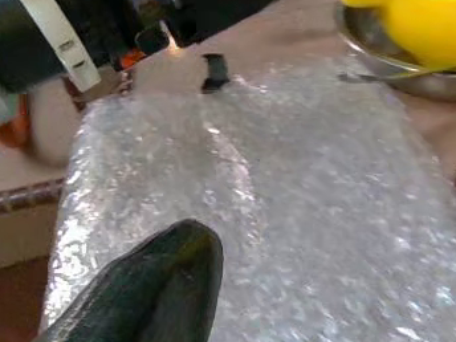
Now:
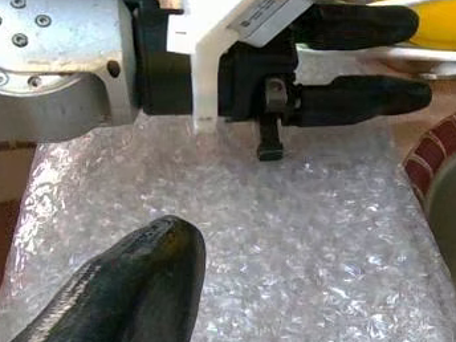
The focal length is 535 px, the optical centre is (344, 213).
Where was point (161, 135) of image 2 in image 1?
[194, 177]
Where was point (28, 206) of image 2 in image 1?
[62, 265]
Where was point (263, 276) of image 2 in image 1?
[327, 320]
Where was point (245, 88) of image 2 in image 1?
moved
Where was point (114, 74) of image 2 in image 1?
moved
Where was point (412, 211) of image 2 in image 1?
out of view
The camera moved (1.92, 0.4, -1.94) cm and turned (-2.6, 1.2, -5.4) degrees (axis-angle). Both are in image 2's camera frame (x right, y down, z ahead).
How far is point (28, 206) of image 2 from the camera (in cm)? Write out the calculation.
Same point in image 1: (62, 265)
Lens distortion: small
Without the rotation = (62, 265) rotated by (2.6, -1.2, 5.4) degrees = (46, 214)
Disparity in x = 46 − 28 = 18 px
Pixels from centre = 46 − 344 = -298 px
Depth = (focal length × move right − pixels from centre × move ahead) / disparity = (535 × 1.92 − (-298) × (-1.94)) / 18 = (1027.2 − 578.12) / 18 = 449.08 / 18 = 24.9 cm
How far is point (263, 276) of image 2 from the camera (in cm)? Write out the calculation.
Same point in image 1: (327, 320)
Lens distortion: small
Without the rotation = (327, 320) rotated by (2.6, -1.2, 5.4) degrees = (307, 293)
Disparity in x = 307 − 263 = 44 px
Pixels from centre = 307 − 344 = -37 px
Depth = (focal length × move right − pixels from centre × move ahead) / disparity = (535 × 1.92 − (-37) × (-1.94)) / 44 = (1027.2 − 71.78) / 44 = 955.42 / 44 = 21.7 cm
